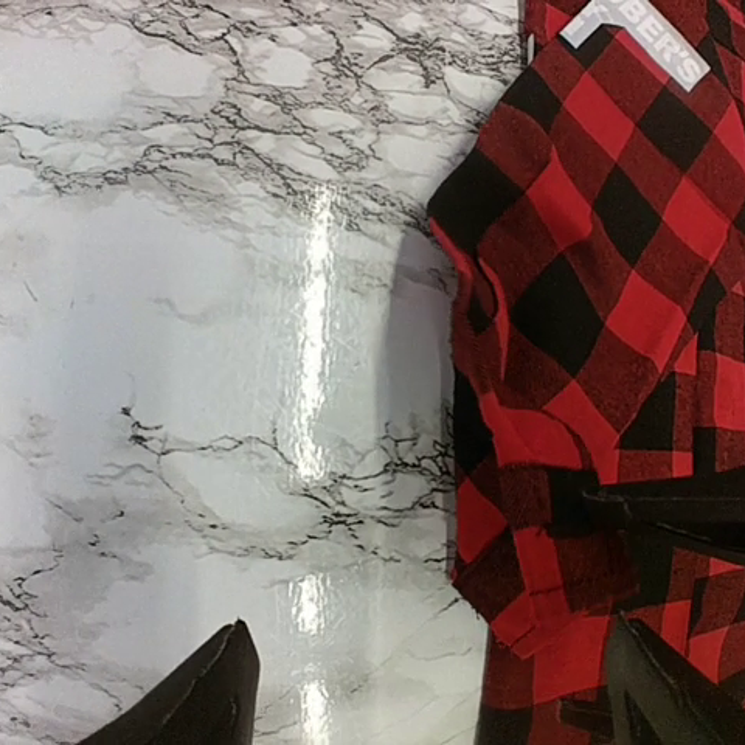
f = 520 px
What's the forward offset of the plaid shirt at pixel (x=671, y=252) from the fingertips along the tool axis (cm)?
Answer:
18.2 centimeters
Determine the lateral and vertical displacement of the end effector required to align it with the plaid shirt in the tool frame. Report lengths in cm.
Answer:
Right: 12.1 centimeters and up: 4.7 centimeters
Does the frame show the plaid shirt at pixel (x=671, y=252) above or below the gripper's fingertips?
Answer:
Above
